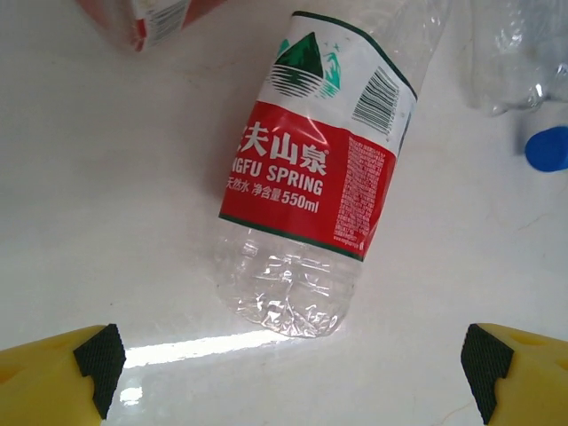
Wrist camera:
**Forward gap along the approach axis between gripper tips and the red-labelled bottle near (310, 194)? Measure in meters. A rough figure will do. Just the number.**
0.06

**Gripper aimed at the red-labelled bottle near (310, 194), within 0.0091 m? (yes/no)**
No

